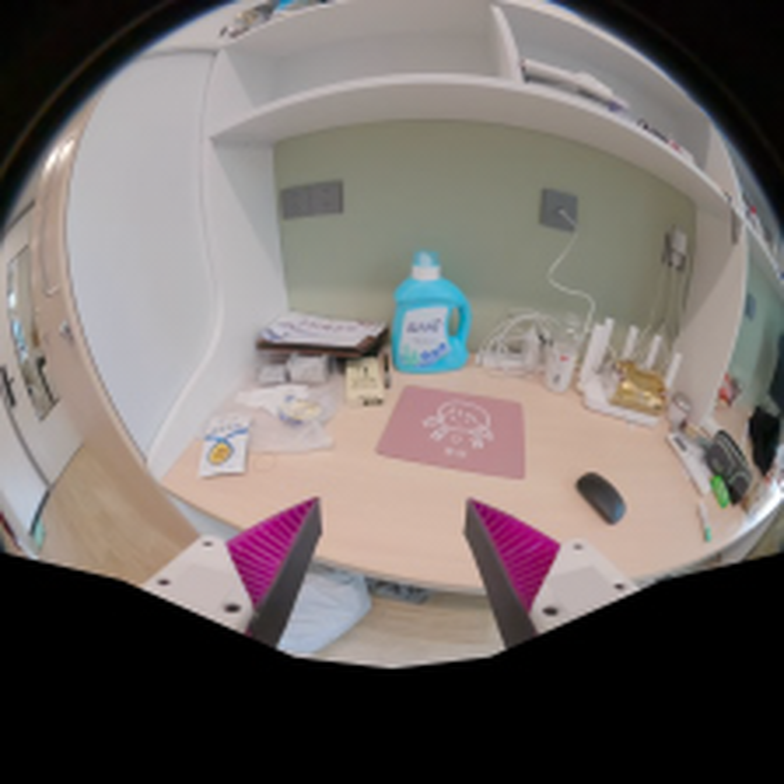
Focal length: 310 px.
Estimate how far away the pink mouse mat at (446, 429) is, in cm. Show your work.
Physical size: about 25.4 cm
Endpoints: (390, 421), (521, 441)
Apparent size = sqrt((521 - 390)^2 + (441 - 421)^2) = 133 px
Depth = focal length * physical size / apparent size = 310 * 25.4 / 133 = 59.2 cm
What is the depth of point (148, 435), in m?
0.427
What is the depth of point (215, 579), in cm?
7.0
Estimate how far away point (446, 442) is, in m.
0.537
